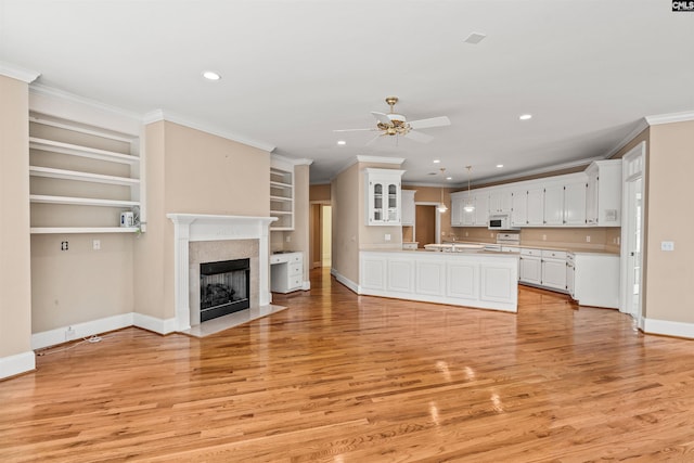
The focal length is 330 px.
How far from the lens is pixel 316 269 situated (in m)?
10.4

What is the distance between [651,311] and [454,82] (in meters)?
3.96

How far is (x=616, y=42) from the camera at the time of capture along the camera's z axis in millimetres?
2525

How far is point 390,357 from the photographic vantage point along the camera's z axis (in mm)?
3502

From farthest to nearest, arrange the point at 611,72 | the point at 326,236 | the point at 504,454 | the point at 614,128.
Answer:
1. the point at 326,236
2. the point at 614,128
3. the point at 611,72
4. the point at 504,454

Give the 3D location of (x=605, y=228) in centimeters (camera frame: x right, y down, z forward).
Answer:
(490, -6, 633)

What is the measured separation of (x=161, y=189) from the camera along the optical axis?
420cm

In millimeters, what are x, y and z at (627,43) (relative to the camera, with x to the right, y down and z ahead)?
(2127, -1423, 2537)

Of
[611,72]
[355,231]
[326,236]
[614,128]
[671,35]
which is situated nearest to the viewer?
[671,35]

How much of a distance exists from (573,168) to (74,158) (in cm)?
865

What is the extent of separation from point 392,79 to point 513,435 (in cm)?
301

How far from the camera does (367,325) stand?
462 centimetres

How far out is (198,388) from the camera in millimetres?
2818

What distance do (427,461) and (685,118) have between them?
5.02m

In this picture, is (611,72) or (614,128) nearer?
(611,72)

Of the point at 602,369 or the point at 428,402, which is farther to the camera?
the point at 602,369

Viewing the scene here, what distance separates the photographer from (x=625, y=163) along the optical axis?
5254 mm

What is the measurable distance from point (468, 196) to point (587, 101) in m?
5.76

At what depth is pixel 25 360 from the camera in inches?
123

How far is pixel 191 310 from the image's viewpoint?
14.9 ft

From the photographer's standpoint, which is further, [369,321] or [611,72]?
[369,321]

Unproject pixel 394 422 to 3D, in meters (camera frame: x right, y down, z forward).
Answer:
(0.33, 1.34, 2.34)

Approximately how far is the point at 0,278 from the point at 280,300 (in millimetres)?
3736
